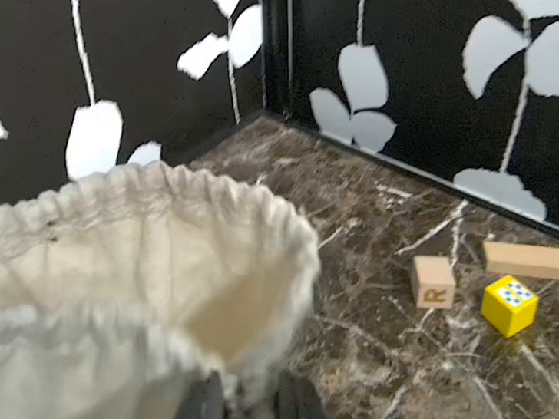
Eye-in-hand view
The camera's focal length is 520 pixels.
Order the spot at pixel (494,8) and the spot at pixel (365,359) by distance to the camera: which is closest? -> The spot at pixel (365,359) is nearer.
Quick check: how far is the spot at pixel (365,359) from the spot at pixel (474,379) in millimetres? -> Roughly 83 millimetres in a straight line.
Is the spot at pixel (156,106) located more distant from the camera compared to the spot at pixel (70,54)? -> Yes.
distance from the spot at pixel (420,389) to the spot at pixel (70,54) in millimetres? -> Approximately 433 millimetres.
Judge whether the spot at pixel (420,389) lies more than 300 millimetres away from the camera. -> Yes.
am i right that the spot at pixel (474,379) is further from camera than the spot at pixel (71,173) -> No.
